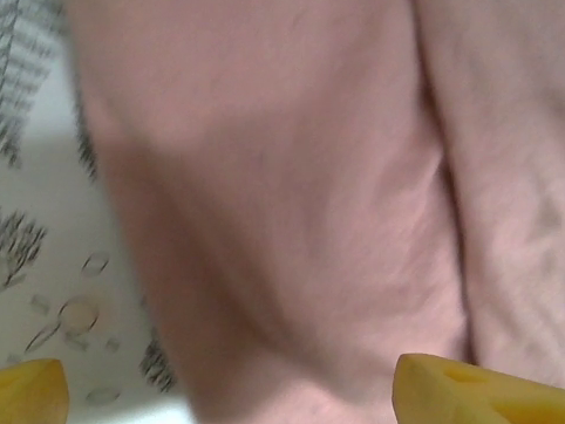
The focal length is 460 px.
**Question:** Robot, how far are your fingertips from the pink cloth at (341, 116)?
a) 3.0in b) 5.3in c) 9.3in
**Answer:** a

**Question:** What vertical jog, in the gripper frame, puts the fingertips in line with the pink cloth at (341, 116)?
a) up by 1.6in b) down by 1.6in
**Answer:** a

